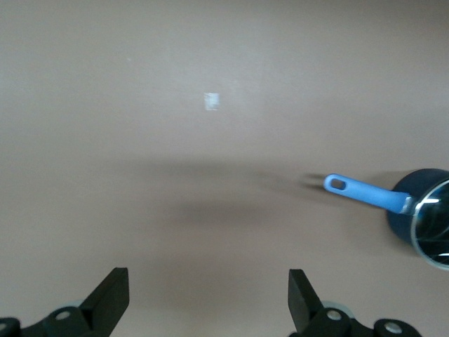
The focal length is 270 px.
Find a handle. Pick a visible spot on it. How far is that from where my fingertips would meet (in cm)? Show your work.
Where the fingertips would meet: pixel (209, 274), depth ≈ 16.4 cm
Handle: pixel (395, 201), depth ≈ 46.6 cm
Forward = object depth − fingertip depth = 46.6 − 16.4 = 30.2 cm
Right of the fingertips ≈ 30.1 cm
Down from the fingertips ≈ -1.0 cm
Straight-line distance = √(forward² + right² + down²) = √(30.2² + 30.1² + (-1.0)²) = 42.7 cm
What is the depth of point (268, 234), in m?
0.558
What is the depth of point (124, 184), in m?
0.529
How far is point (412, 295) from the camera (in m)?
0.598
